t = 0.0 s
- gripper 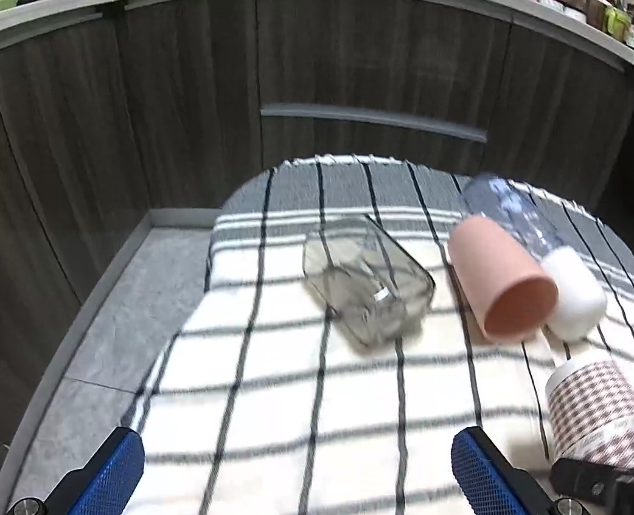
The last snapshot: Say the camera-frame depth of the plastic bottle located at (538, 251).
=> Depth: 0.302 m.
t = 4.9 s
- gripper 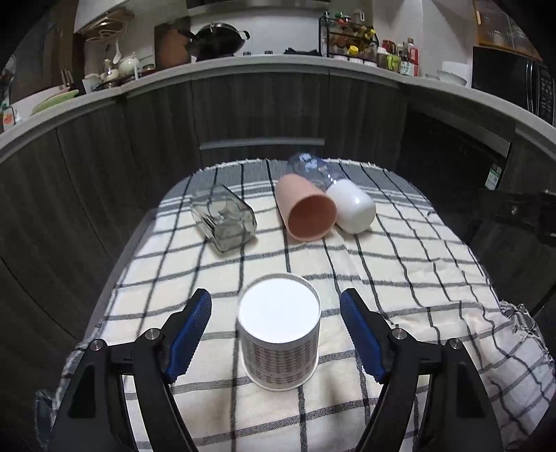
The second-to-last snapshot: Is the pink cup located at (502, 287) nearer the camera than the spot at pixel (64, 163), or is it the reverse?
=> Closer: the pink cup located at (502, 287)
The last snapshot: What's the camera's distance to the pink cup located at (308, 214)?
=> Looks like 0.313 m.
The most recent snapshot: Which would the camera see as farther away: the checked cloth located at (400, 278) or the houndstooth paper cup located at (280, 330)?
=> That's the checked cloth.
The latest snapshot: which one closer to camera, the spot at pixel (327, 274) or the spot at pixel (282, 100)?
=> Should be the spot at pixel (327, 274).
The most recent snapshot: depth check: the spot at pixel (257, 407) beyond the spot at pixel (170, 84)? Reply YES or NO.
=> NO
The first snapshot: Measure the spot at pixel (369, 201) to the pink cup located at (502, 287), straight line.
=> Roughly 0.223 m in a straight line.
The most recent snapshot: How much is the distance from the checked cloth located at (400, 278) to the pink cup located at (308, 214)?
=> Roughly 0.162 m in a straight line.
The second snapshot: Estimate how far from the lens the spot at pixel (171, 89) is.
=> The depth is 0.695 m.
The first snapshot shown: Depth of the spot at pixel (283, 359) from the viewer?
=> It's roughly 0.263 m from the lens.
